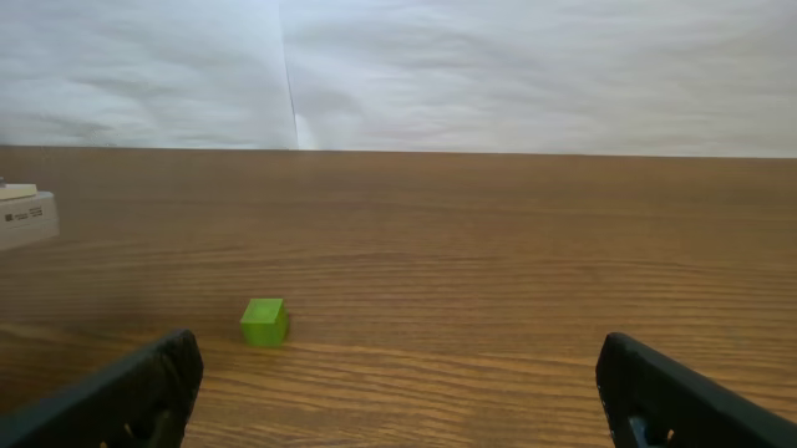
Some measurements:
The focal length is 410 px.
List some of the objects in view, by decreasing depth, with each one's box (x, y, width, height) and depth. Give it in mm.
1. green cube: [240, 299, 48, 47]; 305 mm
2. white box: [0, 192, 60, 58]; 210 mm

